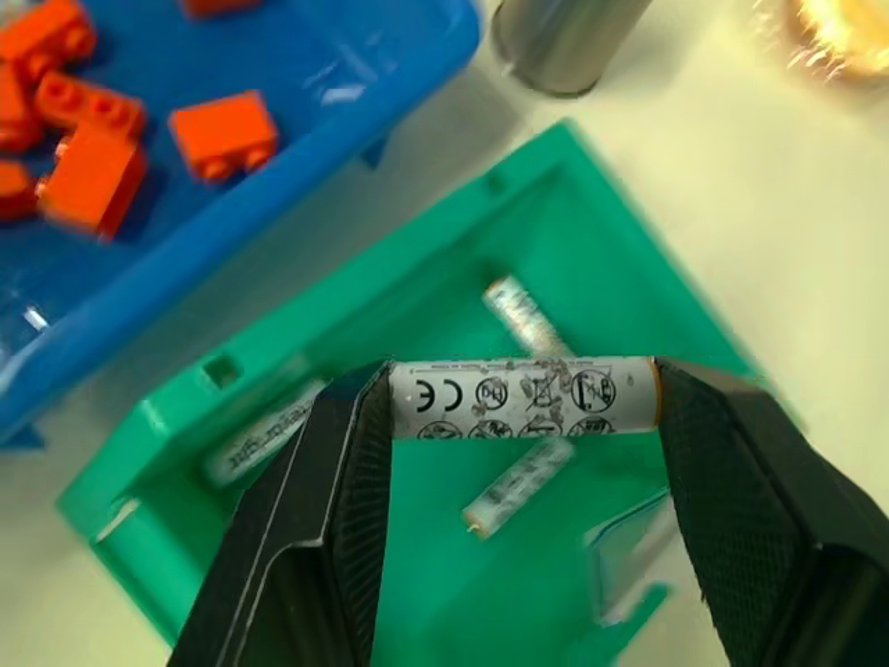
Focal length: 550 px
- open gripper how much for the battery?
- 0.5 inches.
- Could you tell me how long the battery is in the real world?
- 1.9 inches.
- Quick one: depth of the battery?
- 3.8 inches.
